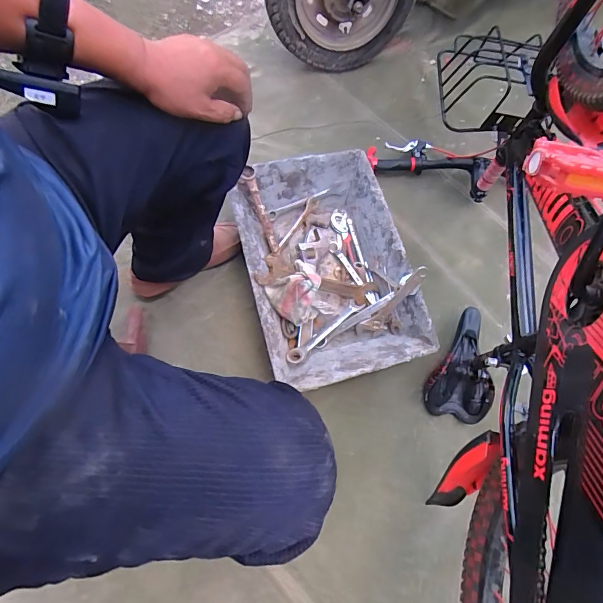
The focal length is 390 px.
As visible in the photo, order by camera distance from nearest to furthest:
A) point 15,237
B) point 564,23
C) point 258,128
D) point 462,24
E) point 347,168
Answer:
point 15,237 < point 564,23 < point 347,168 < point 258,128 < point 462,24

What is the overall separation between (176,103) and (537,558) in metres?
0.618

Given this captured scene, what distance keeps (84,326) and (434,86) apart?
106.3cm

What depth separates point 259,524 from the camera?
13.55 inches

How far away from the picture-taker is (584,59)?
524 millimetres

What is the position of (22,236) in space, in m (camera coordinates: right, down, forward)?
(-0.183, -0.045, 0.274)

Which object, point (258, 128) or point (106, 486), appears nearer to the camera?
point (106, 486)

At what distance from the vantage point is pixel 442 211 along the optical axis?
0.990 m

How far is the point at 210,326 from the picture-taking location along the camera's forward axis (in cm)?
83.7

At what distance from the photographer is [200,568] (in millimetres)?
741

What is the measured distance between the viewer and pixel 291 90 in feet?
3.450

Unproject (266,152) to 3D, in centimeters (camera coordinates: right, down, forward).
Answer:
(-8.7, -38.9, 100.2)

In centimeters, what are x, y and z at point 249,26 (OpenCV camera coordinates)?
(-15.7, -85.0, 116.5)

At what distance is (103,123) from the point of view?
45.0cm

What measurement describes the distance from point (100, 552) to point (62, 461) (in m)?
0.077

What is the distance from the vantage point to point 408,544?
0.725 meters

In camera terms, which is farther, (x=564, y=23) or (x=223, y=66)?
(x=564, y=23)

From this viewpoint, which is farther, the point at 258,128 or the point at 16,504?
the point at 258,128

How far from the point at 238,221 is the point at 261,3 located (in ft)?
2.730

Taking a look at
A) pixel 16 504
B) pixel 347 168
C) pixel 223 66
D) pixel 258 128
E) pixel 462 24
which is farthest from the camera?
pixel 462 24

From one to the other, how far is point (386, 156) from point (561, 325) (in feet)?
2.198

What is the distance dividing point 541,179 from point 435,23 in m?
1.133

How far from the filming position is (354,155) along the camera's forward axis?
0.872 metres
